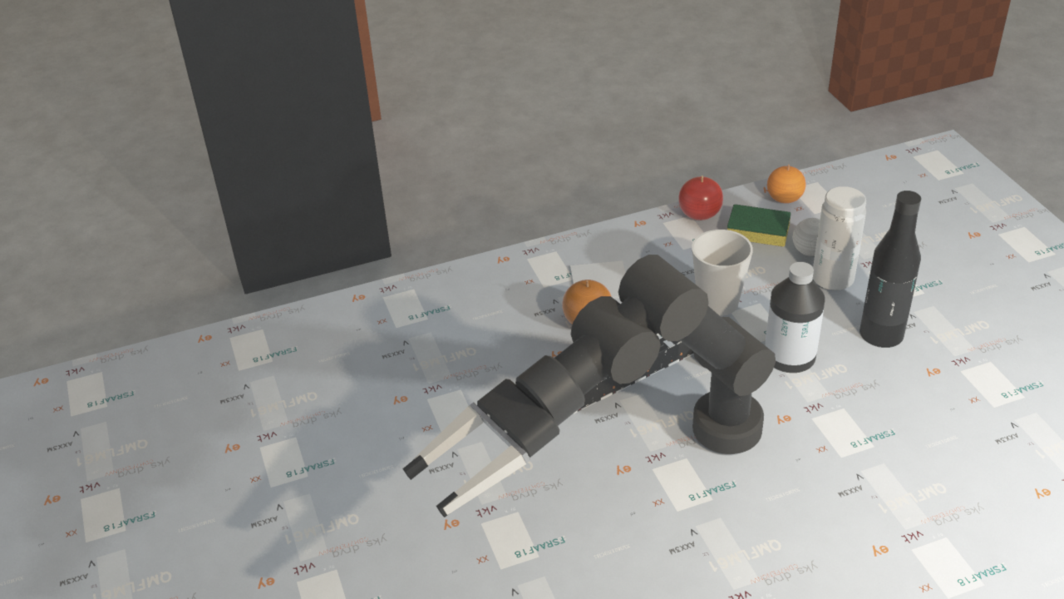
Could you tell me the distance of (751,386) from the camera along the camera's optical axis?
1.47 meters

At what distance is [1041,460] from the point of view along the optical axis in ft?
4.94

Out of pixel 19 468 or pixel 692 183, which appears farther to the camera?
pixel 692 183

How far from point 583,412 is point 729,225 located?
42.3 cm

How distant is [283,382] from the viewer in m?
1.66

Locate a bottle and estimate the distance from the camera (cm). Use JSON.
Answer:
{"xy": [795, 319], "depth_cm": 157.6}

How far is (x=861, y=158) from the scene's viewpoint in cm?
200.6

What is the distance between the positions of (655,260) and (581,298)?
1.180 feet

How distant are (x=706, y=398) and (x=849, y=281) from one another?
1.096 ft

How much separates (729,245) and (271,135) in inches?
53.81

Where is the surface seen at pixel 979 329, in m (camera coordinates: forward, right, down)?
(1.688, 0.617, 0.041)

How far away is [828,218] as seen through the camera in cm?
168.4

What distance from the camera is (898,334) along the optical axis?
165.6 cm

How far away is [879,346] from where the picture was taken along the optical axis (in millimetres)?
1667

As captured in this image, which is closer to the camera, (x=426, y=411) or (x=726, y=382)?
(x=726, y=382)

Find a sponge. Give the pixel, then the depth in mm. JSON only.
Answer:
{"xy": [760, 224], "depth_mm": 1842}

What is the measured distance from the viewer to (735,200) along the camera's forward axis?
1.93 metres

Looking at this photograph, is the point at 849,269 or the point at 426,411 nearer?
the point at 426,411

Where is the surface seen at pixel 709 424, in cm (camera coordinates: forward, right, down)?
(152.5, 22.1, 15.6)
